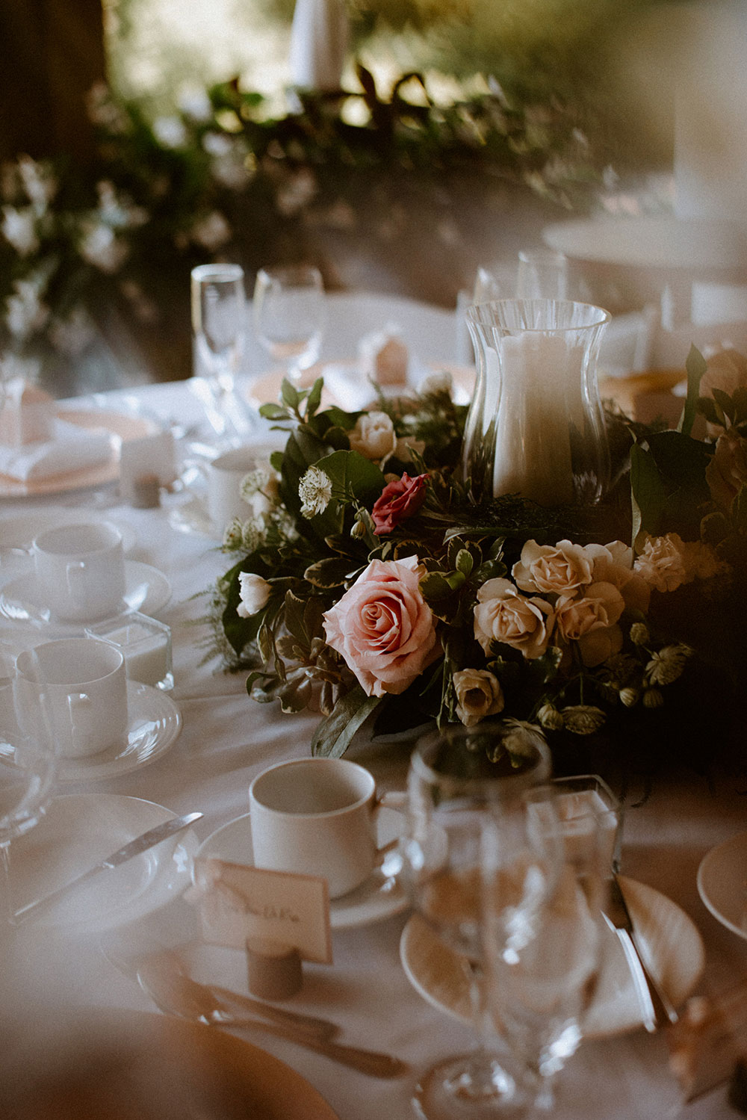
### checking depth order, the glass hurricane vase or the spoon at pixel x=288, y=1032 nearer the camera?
That would be the spoon.

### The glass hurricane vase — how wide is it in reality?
My estimate is 99 millimetres.

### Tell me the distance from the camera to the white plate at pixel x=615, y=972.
I'd say 831 millimetres.

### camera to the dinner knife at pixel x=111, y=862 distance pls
The depth is 916 millimetres.

